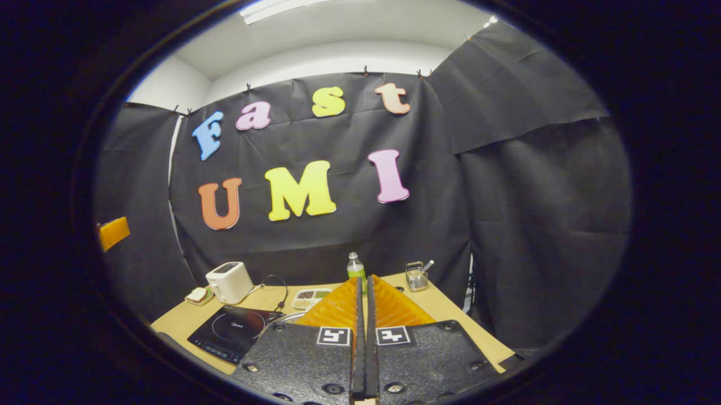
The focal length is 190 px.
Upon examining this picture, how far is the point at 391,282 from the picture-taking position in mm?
725

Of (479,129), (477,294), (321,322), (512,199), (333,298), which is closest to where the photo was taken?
(321,322)

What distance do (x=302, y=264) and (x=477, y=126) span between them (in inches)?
48.48

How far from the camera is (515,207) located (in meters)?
0.57

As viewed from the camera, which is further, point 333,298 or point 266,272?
point 266,272

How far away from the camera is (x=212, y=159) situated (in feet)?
2.56

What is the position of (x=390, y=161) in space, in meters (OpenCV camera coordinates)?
(0.147, -0.266, 0.915)

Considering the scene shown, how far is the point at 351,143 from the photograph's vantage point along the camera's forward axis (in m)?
0.91

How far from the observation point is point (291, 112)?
0.86 m

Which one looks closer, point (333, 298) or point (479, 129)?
point (333, 298)

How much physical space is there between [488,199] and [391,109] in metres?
0.78

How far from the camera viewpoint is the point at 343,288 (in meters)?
0.12

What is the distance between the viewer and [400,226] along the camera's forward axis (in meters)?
0.94

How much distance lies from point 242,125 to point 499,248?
5.161ft

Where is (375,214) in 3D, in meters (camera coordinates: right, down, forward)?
(0.069, 0.042, 0.923)

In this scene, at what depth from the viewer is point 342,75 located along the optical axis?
0.89 m

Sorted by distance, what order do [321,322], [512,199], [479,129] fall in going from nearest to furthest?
[321,322] < [512,199] < [479,129]

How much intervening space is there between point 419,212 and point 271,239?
80.8cm

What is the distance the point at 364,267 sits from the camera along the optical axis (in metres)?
0.93

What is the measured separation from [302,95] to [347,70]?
39.7 cm

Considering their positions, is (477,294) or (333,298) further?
(477,294)

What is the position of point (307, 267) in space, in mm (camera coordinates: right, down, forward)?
(-289, 370, 899)

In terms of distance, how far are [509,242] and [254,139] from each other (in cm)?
142.7
